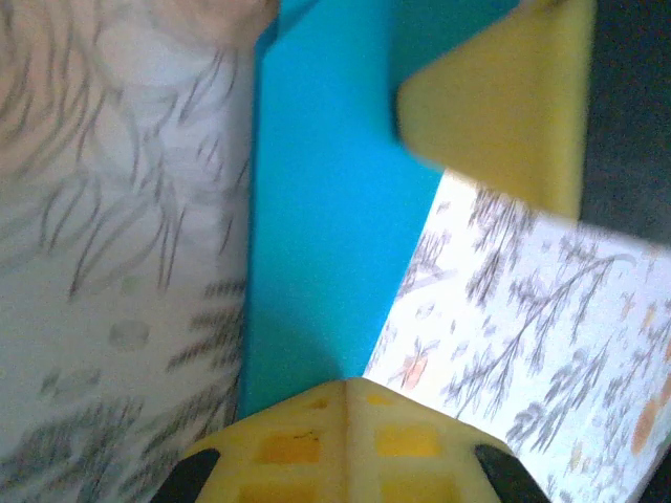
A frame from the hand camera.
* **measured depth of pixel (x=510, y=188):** 68 mm.
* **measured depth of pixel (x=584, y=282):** 165 mm.
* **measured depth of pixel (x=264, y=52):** 69 mm.
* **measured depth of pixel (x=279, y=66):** 70 mm.
